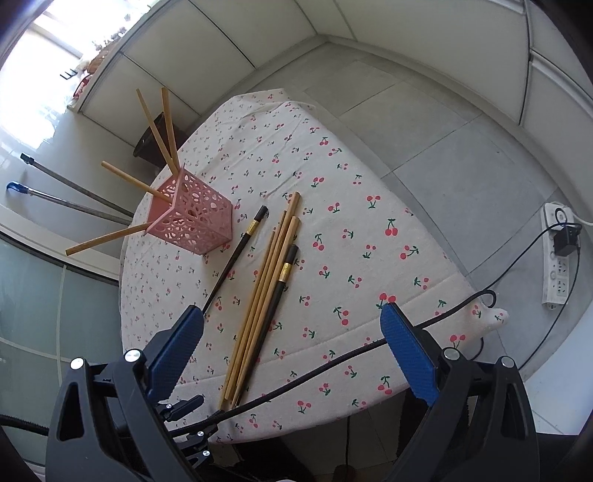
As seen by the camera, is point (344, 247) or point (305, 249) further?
point (305, 249)

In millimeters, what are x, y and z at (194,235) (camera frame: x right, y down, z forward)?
(-128, -13, 278)

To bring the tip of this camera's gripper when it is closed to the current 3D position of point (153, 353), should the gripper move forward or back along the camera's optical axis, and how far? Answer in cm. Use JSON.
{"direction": "back", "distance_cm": 6.2}

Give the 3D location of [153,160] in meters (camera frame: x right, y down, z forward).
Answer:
(-0.682, -0.414, 0.915)

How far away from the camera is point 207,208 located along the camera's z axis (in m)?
0.279

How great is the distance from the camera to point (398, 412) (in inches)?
12.57

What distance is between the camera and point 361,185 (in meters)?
0.230

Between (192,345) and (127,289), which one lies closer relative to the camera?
(192,345)

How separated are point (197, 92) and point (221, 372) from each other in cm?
126.6

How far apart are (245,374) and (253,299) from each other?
0.088 meters

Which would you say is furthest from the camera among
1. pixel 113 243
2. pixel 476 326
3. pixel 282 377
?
pixel 113 243

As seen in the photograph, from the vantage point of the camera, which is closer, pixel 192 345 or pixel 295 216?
pixel 192 345

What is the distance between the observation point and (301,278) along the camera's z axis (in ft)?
0.765

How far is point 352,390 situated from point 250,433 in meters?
0.140

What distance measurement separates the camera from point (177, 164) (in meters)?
0.245

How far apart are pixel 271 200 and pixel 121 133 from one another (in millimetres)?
1261

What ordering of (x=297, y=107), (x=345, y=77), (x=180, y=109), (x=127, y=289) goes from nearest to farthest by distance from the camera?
(x=297, y=107) < (x=127, y=289) < (x=345, y=77) < (x=180, y=109)

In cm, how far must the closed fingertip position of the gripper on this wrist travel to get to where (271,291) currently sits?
11.3

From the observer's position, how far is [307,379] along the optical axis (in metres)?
0.187

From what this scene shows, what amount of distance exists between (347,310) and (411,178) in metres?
0.414

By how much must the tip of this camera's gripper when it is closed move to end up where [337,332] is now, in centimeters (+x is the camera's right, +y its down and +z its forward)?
(4.0, 4.3, 6.6)

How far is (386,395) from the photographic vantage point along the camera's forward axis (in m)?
0.153

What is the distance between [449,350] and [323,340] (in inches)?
5.79

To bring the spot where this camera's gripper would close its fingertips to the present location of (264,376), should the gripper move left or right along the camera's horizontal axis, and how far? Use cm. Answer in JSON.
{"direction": "left", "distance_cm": 3.2}

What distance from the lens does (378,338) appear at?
17.5 centimetres

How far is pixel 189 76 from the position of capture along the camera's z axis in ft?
2.773

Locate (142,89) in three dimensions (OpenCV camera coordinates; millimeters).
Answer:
(-770, -800, 775)
